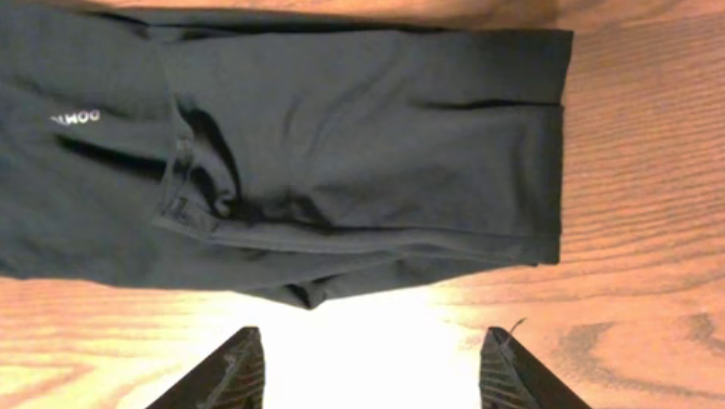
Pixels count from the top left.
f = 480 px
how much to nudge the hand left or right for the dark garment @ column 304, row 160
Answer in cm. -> left by 5 cm
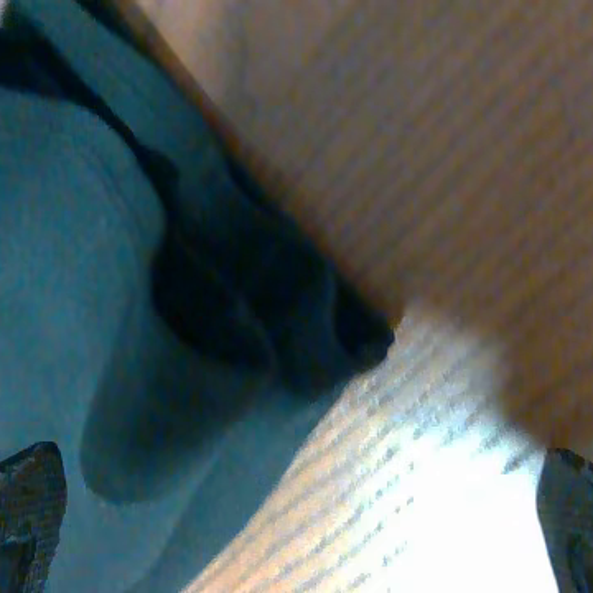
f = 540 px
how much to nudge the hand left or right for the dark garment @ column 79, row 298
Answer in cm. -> left by 6 cm
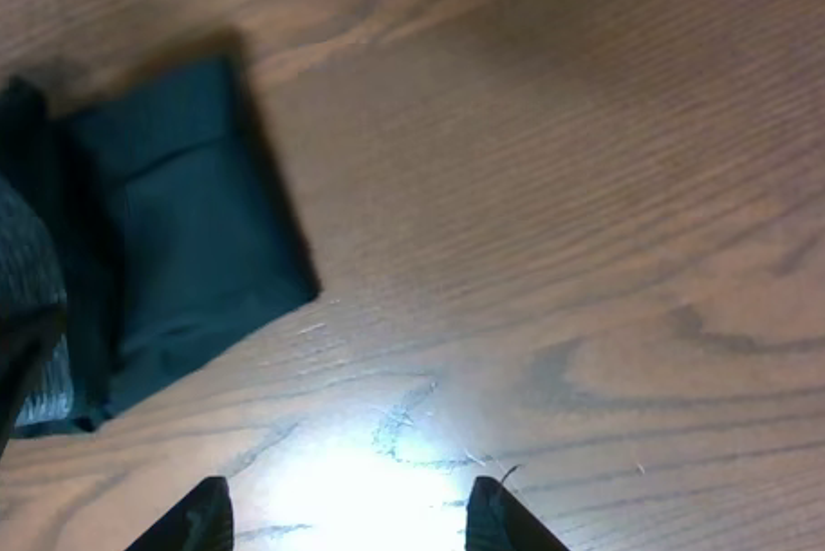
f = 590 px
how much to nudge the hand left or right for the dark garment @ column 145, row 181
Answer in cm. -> left by 11 cm
